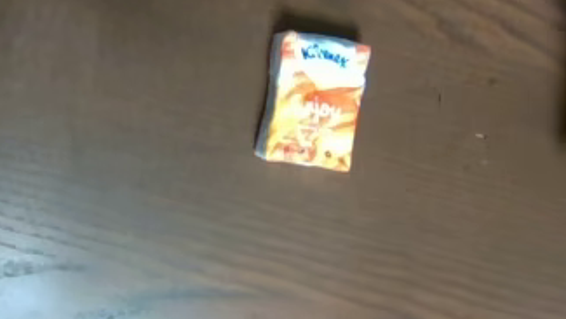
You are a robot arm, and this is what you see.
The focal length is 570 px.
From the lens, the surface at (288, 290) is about 359 millimeters away.
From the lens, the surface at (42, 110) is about 301 millimeters away.
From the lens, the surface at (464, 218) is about 394 millimeters away.
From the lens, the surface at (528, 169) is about 406 millimeters away.
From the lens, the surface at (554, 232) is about 418 millimeters away.
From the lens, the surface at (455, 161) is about 388 millimeters away.
